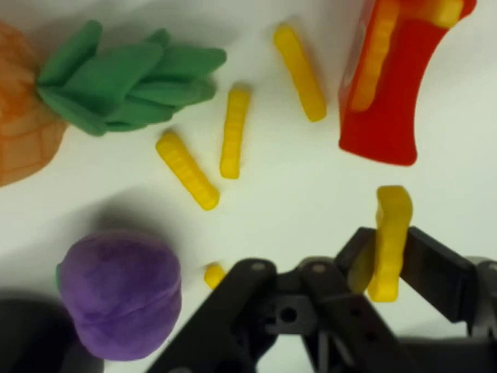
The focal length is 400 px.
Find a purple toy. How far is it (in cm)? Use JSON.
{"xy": [122, 296], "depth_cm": 22.3}
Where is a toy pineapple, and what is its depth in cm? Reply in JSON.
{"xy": [4, 109], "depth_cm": 16.5}
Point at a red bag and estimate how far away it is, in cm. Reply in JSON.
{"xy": [389, 121], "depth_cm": 18.7}
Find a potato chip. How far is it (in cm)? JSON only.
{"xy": [392, 212], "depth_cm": 14.7}
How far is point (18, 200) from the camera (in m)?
0.25
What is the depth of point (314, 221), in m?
0.28
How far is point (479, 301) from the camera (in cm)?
10.1
